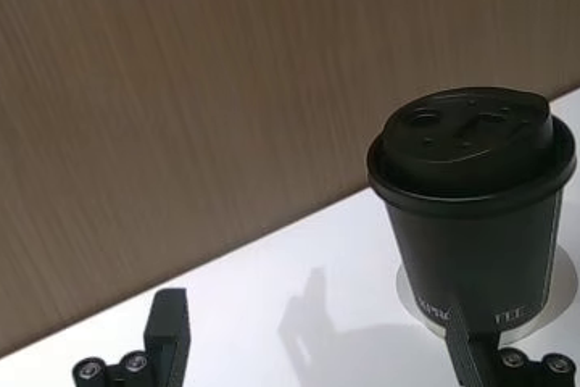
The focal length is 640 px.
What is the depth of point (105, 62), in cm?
33.9
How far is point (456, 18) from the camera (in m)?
0.431
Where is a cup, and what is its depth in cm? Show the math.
Location: (474, 213)
Endpoints: (387, 210), (559, 210)
Span in the image = 559 - 387 = 172 px
Actual span ≈ 7.2 cm
Depth = focal length · actual span / span in the image = 640 · 7.2 / 172 = 26.8 cm
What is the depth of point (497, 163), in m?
0.251
